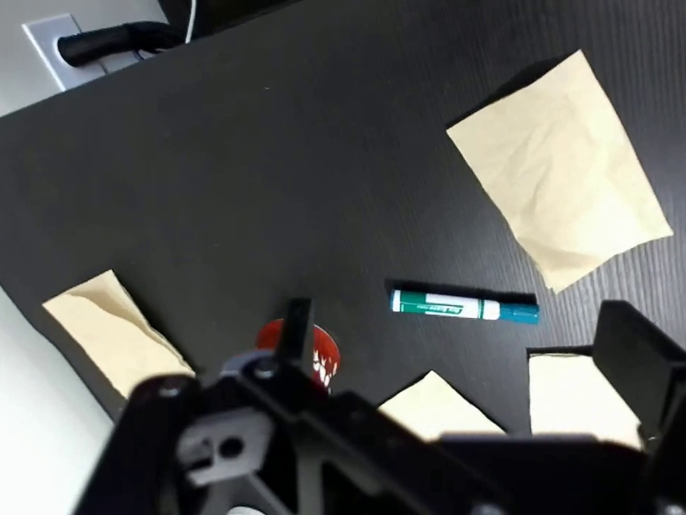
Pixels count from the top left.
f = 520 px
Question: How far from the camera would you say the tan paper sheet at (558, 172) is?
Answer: I'd estimate 40.7 cm.

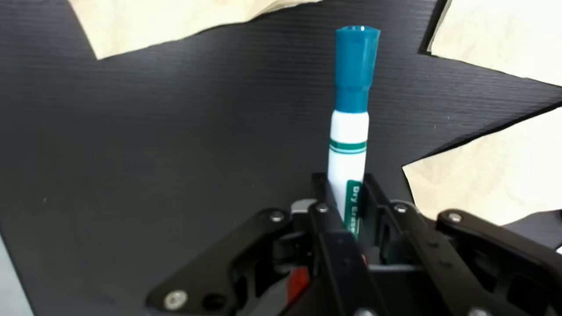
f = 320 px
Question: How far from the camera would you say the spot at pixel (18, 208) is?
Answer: I'd estimate 28.7 cm.

